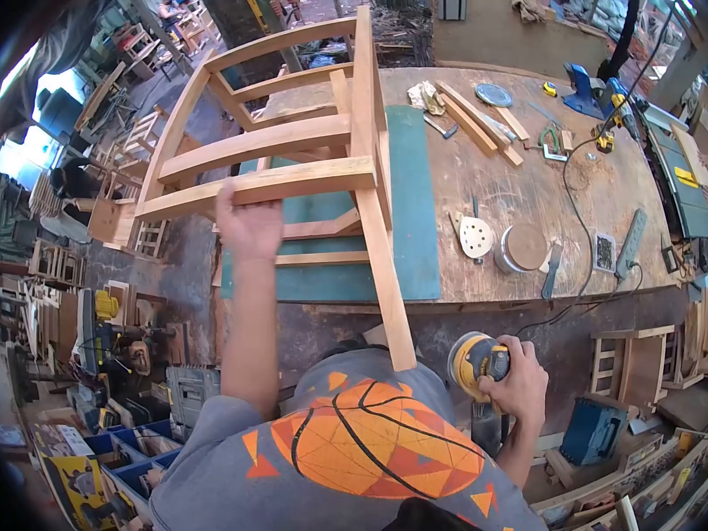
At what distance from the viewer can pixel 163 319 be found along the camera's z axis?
198.2 cm

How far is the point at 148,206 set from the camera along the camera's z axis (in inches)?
14.53

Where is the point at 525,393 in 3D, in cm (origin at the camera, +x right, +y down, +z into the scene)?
(24.4, 18.8, 30.5)

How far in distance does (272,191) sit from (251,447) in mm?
310

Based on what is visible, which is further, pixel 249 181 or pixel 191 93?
pixel 191 93

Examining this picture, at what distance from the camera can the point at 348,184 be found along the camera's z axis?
33.8 cm

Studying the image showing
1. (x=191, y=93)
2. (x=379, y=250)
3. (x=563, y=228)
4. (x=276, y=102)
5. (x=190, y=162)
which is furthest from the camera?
(x=276, y=102)

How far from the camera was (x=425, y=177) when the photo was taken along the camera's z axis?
752mm

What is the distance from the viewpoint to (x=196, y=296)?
196.3 centimetres

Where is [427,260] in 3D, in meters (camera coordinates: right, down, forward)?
(0.193, -0.013, 0.707)

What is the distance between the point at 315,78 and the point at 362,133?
0.38 metres

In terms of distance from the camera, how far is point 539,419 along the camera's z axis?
0.29 metres

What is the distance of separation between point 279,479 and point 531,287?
0.78 m

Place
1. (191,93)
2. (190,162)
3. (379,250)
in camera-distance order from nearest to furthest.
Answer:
(379,250), (190,162), (191,93)

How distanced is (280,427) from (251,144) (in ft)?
1.19

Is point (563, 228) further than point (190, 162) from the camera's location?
Yes

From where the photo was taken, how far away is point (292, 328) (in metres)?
1.78

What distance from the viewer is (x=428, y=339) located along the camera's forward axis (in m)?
1.53

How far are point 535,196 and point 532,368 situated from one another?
0.63m

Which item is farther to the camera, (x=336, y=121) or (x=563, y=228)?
(x=563, y=228)

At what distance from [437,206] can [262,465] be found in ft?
2.52

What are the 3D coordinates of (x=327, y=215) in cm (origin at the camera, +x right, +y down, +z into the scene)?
(-8.0, -15.0, 81.0)

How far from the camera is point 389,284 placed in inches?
11.99
